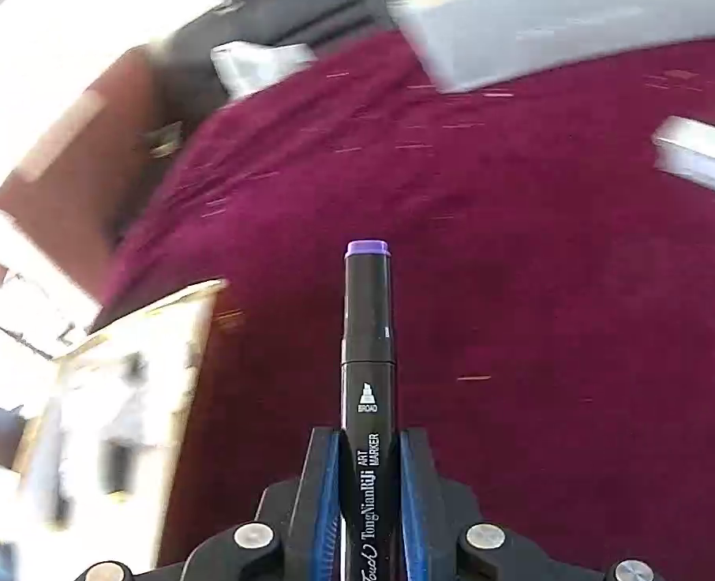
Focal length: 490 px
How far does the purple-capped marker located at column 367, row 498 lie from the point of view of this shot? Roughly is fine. 11 cm
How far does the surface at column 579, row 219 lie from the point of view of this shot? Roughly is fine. 27 cm
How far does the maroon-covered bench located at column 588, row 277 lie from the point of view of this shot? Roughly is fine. 24 cm
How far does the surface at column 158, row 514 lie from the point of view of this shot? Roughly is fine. 23 cm
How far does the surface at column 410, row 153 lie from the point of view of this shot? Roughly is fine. 39 cm
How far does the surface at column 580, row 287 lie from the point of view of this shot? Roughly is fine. 24 cm
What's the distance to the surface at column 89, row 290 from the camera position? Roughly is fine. 134 cm
